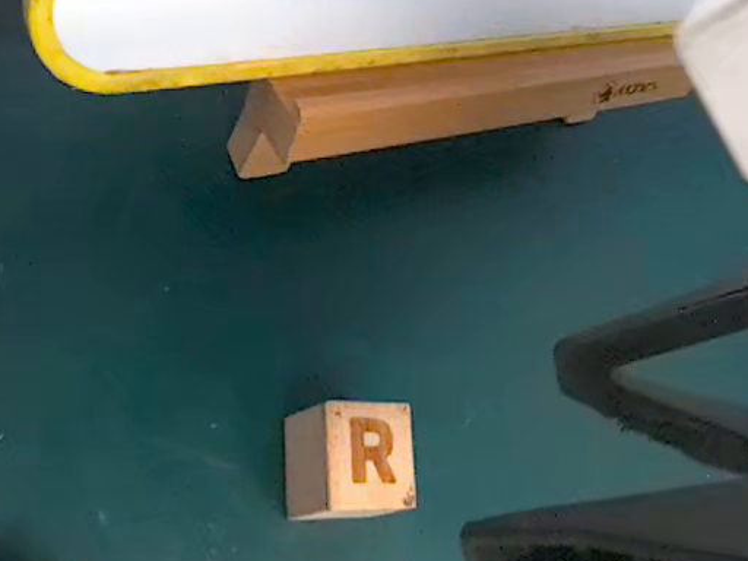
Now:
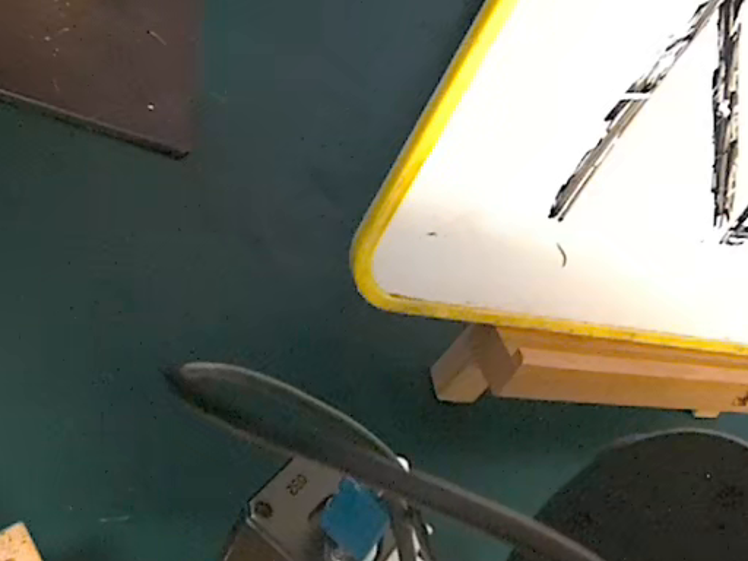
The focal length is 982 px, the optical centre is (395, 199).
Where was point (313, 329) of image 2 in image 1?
[54, 136]
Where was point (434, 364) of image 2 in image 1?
[228, 140]
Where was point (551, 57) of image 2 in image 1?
out of view
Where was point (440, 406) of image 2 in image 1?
[246, 185]
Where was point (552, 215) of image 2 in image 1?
out of view
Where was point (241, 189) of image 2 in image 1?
out of view
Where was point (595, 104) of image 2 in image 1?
out of view
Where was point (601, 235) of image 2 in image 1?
out of view
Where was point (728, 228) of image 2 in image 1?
out of view
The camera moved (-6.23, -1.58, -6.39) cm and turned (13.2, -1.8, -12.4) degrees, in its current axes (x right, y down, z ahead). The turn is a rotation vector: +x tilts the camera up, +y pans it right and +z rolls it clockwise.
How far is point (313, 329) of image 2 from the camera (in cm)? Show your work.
Match in image 1: (54, 136)
Lens distortion: small, but non-square pixels can throw off triangulation
Estimated depth ≈ 36.3 cm
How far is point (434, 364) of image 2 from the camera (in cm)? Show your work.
Match in image 1: (228, 140)
Lens distortion: small, but non-square pixels can throw off triangulation
Estimated depth ≈ 38.6 cm
